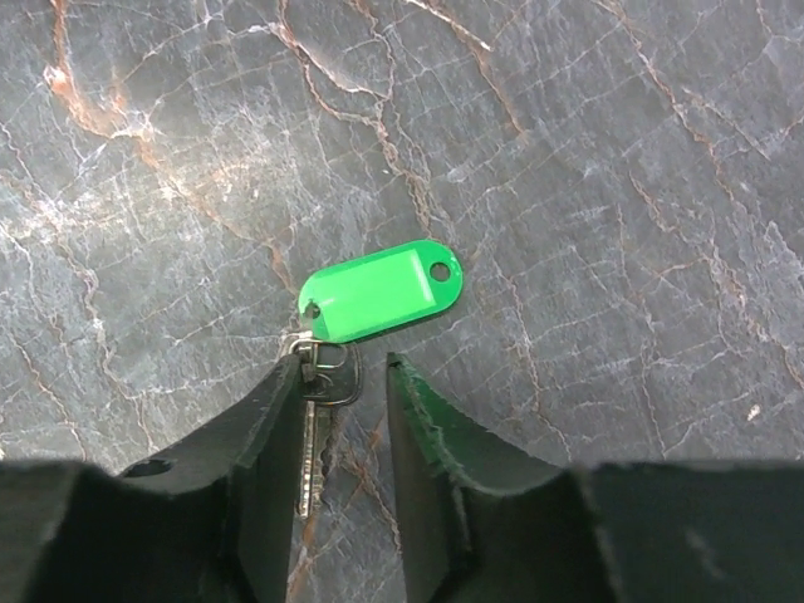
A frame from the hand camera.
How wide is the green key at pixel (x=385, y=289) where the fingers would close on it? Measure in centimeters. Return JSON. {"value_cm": 2.2}
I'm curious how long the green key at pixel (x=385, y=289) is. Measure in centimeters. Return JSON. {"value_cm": 4.8}
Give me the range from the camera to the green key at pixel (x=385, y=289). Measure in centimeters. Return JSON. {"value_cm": 15.7}
